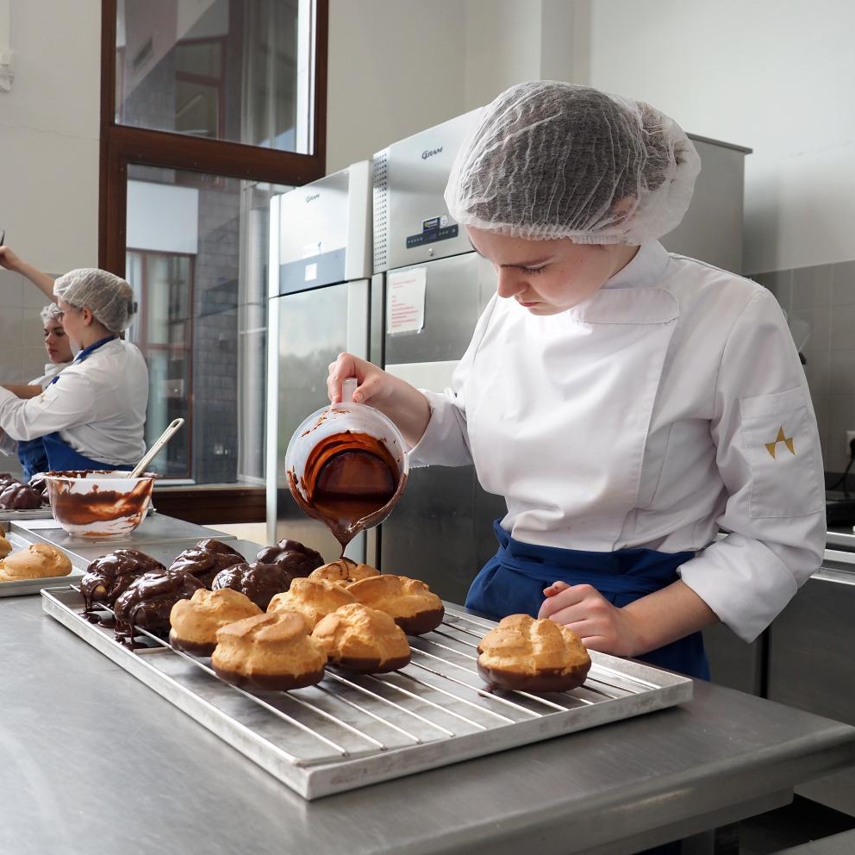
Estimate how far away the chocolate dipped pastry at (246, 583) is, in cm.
124.7
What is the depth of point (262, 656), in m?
0.913
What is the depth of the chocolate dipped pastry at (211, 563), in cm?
137.4
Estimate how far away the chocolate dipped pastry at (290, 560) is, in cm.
138.0
